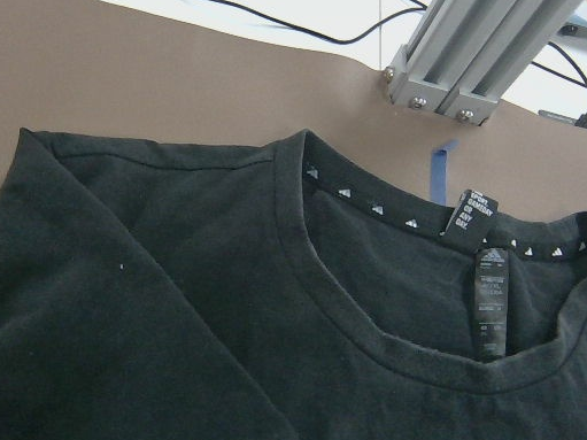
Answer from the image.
Q1. Check whether the distance from the camera to the spot at pixel column 28, row 140 is below 0.2 meters. (Y/N)
A1. N.

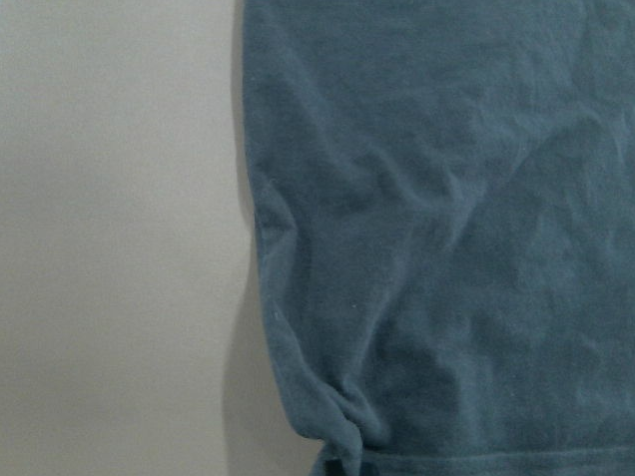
Q2. Check whether the distance from the camera to the spot at pixel column 220, row 260 is below 0.11 meters. (Y/N)
A2. N.

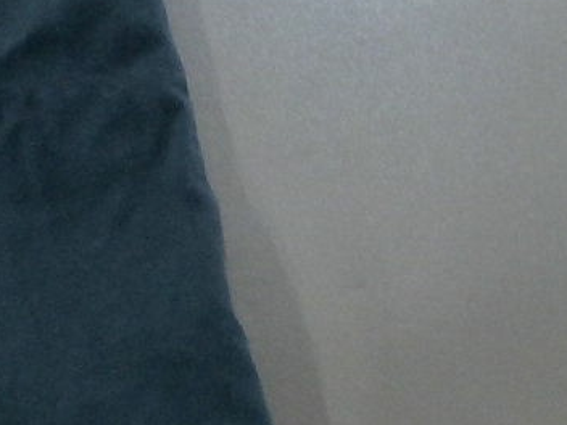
Q3. Check whether the distance from the camera to the spot at pixel column 503, row 301 is below 0.3 meters. (Y/N)
A3. Y.

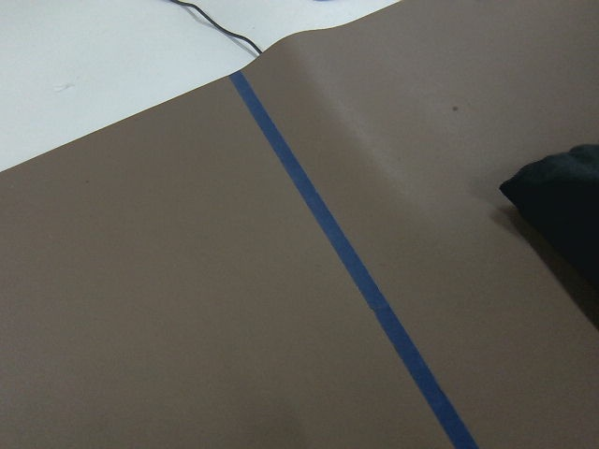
Q4. Check whether the distance from the camera to the spot at pixel column 31, row 184 is below 0.4 meters. (Y/N)
A4. Y.

